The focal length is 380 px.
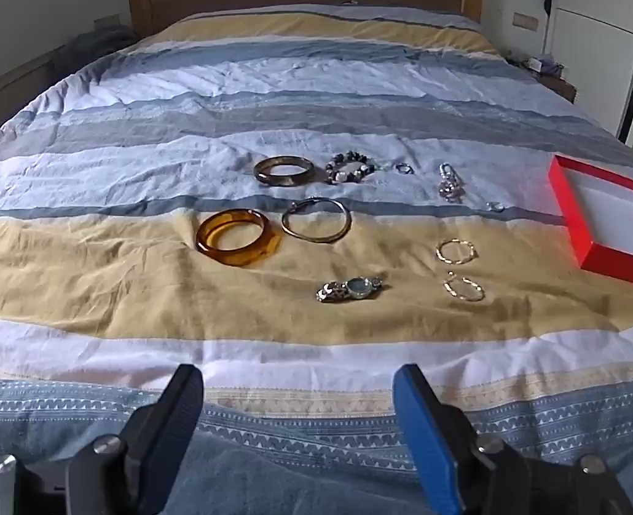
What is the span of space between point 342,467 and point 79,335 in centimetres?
24.2

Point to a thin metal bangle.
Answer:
(317,220)

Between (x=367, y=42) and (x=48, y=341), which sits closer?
(x=48, y=341)

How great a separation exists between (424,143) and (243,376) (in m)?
0.448

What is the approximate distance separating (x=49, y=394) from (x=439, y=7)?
2146mm

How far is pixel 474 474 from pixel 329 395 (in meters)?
0.178

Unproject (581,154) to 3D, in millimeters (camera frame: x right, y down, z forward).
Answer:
(502, -197, 568)

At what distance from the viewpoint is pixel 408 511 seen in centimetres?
17.5

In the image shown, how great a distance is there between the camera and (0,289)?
305mm

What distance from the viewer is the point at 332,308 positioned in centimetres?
30.0

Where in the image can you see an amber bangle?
[238, 239]

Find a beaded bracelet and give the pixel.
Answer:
(351,166)

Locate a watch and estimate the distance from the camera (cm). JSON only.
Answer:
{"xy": [352, 289], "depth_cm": 31.7}

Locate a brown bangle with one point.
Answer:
(284,171)

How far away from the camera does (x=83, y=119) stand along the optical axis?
0.687 m

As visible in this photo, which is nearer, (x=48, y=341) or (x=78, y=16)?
(x=48, y=341)

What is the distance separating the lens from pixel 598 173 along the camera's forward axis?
0.452 metres

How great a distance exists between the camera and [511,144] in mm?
564

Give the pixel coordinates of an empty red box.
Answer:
[624,266]

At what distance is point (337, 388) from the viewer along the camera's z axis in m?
0.242

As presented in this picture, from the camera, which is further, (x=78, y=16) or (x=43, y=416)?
(x=78, y=16)

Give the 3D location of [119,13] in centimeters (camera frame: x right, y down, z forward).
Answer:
(-107.6, -138.3, 157.4)

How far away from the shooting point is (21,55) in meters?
1.235
